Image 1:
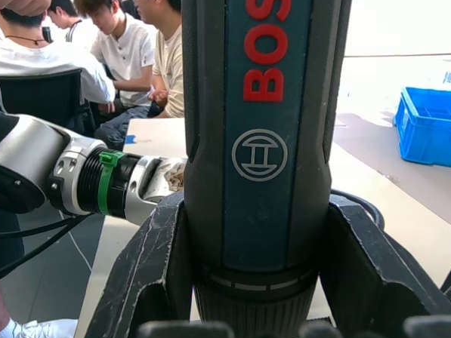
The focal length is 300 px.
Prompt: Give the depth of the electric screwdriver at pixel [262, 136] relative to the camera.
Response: Approx. 6.0 cm.

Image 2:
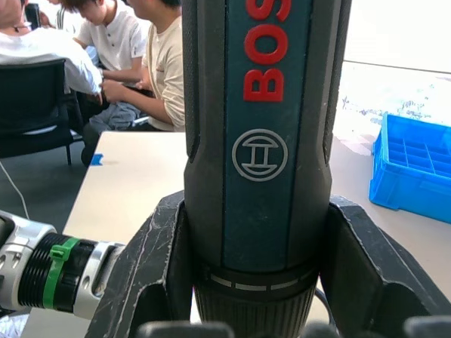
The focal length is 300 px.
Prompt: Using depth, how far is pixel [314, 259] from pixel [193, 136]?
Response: Approx. 4.5 cm.

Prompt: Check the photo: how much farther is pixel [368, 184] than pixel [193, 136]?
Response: Approx. 47.3 cm.

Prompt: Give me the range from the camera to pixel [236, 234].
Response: Approx. 6.8 cm.

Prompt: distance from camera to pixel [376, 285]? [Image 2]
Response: Approx. 5.7 cm.

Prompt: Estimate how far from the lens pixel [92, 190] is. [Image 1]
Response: Approx. 24.2 cm.

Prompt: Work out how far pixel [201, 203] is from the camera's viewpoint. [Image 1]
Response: Approx. 6.8 cm.

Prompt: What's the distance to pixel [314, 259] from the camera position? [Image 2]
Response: Approx. 7.7 cm.

